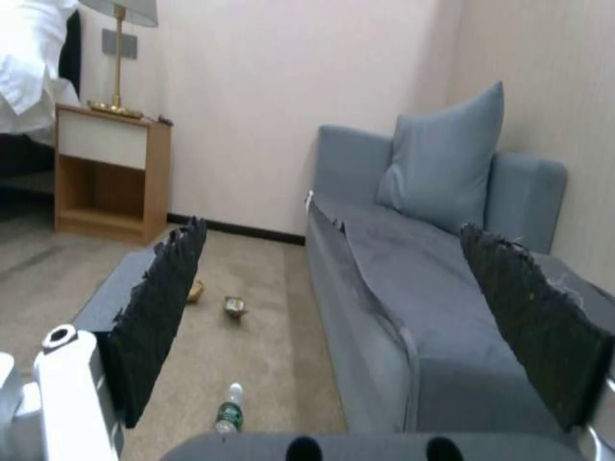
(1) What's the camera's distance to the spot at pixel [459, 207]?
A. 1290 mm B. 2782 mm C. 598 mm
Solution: A. 1290 mm
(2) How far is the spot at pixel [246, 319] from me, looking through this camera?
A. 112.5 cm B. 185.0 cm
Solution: A. 112.5 cm
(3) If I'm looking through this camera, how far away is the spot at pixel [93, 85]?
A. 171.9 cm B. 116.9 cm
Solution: A. 171.9 cm
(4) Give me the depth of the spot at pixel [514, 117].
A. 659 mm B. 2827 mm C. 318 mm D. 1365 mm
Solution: D. 1365 mm
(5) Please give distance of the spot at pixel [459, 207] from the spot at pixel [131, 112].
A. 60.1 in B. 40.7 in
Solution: A. 60.1 in
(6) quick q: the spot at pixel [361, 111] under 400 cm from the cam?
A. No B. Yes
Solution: B. Yes
